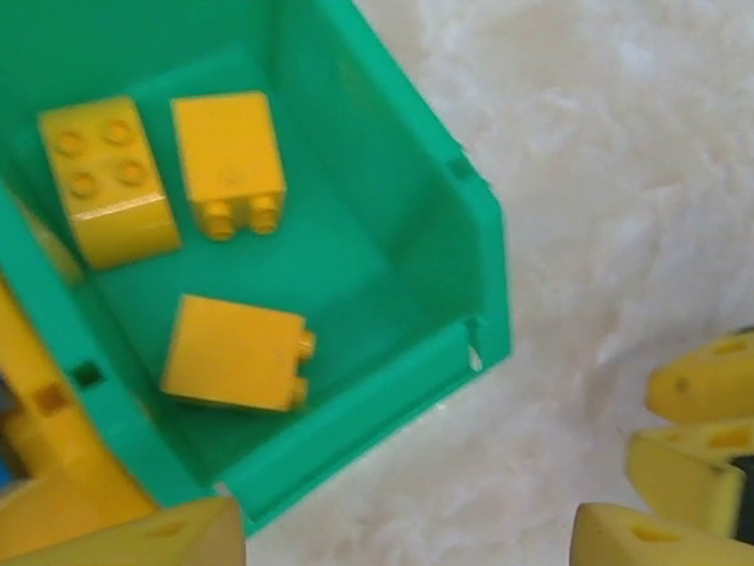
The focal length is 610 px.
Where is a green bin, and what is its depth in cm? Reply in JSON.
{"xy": [38, 19], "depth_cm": 18.7}
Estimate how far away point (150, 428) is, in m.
0.144
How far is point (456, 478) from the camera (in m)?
0.235
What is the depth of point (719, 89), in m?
0.307
